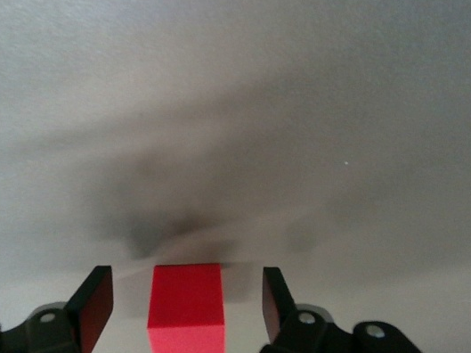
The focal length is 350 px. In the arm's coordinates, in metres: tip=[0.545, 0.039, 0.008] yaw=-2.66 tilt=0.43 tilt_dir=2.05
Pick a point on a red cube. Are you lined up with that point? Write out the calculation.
Red cube: pixel (186, 324)
Going straight down, the gripper lands at: (186, 295)
Error right in the image: about 0.002 m
Error up in the image: about 0.006 m, ignoring height (the point only appears below the landing spot because of the viewpoint)
Image right, in the arm's axes = (cos(yaw), sin(yaw)) = (cos(-2.66), sin(-2.66)) = (-0.886, -0.463)
Image up, in the arm's axes = (-sin(yaw), cos(yaw)) = (0.463, -0.886)
Move = error right * image right + error up * image up = 0.002 * (-0.886, -0.463) + 0.006 * (0.463, -0.886) = (0.001, -0.006) m
New position = tip + move = (0.545, 0.039) + (0.001, -0.006) = (0.546, 0.033) m
Length of the move = sqrt(0.001^2 + (-0.006)^2) = 0.006 m
Lined up (within 0.02 m)? 0.006 < 0.02, so yes
